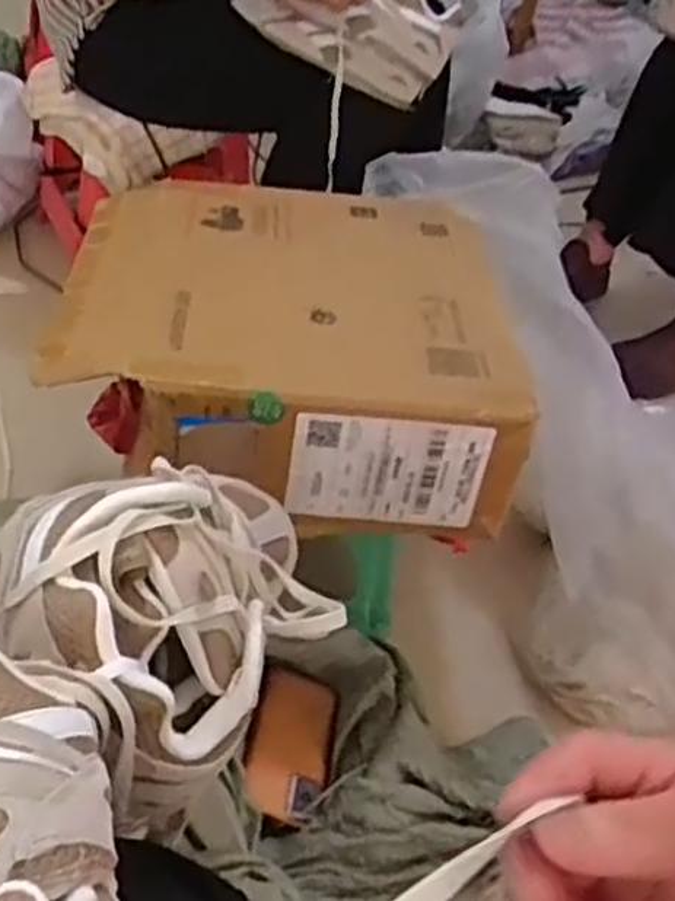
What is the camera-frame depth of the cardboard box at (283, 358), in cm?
90.1
